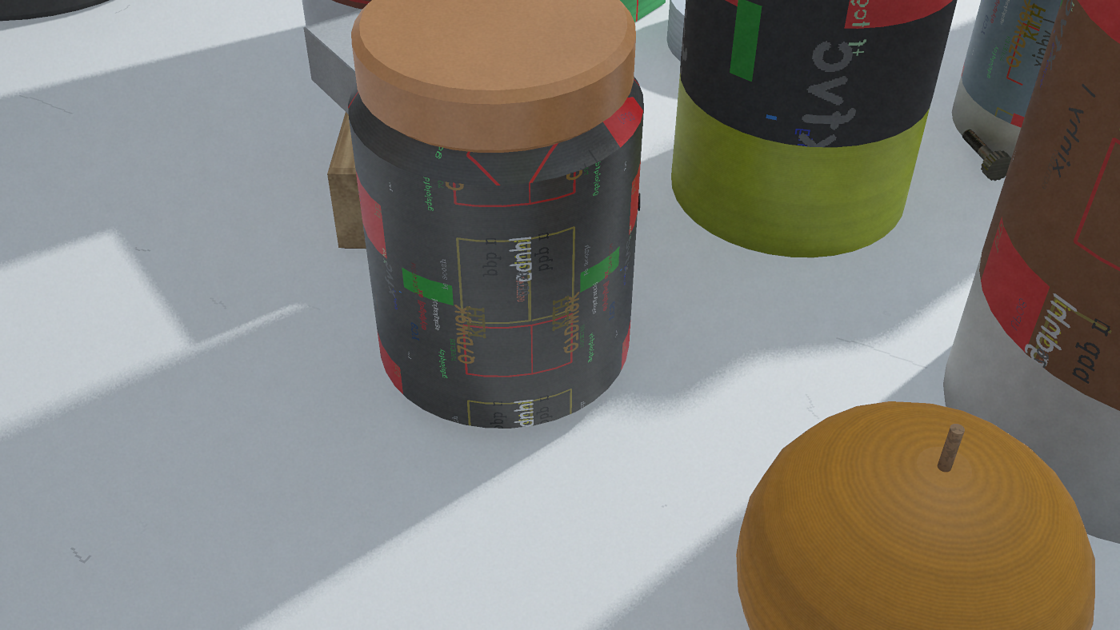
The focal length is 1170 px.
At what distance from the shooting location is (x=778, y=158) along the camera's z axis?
33.4 centimetres

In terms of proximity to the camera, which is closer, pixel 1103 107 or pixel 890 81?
pixel 1103 107

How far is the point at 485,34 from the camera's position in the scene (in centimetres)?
25.1

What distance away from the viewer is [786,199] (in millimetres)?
342

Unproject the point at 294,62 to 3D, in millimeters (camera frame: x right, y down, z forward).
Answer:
(-100, -95, 440)

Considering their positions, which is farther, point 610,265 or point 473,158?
point 610,265

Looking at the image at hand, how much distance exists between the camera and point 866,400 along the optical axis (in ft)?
1.02

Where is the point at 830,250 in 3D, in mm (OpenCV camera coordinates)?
(82, -20, 355)

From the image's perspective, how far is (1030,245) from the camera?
10.14 inches

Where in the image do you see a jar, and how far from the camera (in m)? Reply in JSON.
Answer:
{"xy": [498, 200], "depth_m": 0.247}

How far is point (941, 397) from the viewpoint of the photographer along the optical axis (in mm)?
312

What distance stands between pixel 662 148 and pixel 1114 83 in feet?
0.62

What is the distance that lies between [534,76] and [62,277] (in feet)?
0.60

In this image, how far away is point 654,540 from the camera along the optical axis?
27.6cm

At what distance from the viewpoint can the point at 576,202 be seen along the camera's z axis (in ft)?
0.83

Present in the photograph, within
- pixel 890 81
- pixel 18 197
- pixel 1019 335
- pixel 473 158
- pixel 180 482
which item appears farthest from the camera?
pixel 18 197

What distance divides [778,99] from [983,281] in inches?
3.03

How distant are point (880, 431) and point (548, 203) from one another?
0.08 meters
